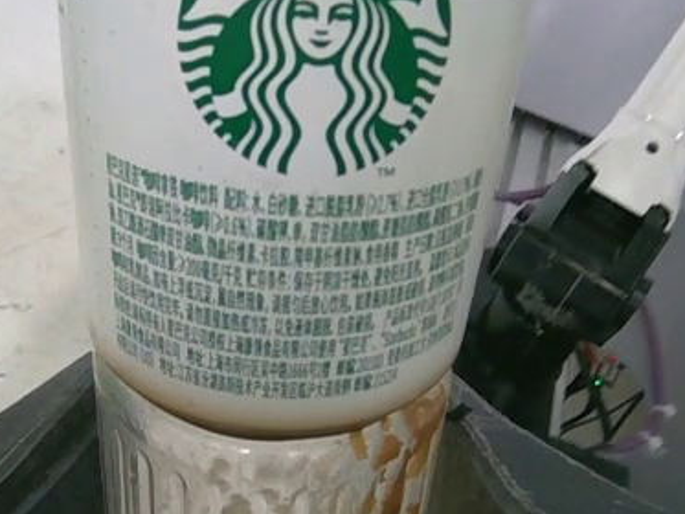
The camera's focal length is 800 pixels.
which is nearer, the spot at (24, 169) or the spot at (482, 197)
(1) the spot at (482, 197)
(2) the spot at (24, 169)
(1)

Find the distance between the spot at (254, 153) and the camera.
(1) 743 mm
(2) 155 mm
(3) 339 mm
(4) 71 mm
(4)

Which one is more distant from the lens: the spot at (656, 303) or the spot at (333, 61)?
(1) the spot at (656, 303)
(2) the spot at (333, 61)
(1)

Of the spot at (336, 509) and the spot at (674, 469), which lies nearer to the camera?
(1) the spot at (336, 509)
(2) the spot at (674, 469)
(1)

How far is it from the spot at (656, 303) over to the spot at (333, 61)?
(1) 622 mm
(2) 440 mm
(1)

